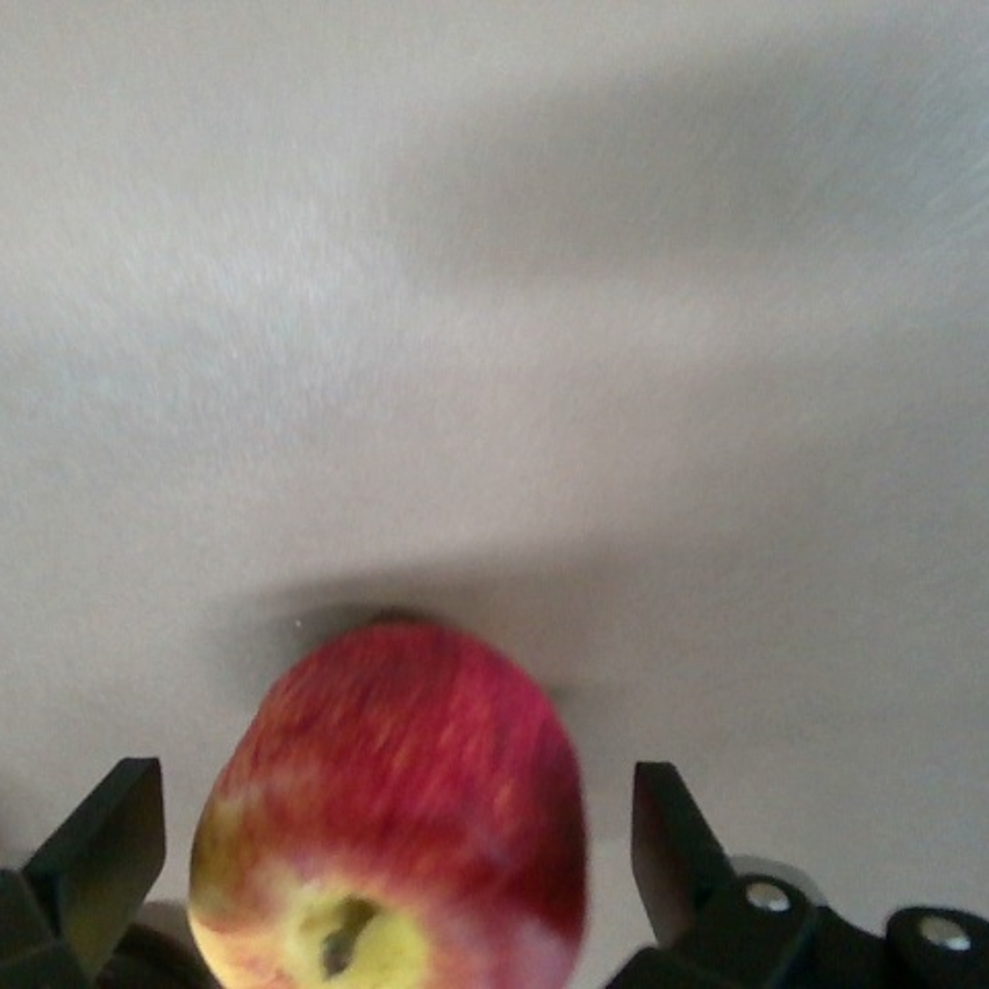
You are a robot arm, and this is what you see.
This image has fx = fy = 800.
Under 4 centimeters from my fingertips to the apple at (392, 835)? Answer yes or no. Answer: no
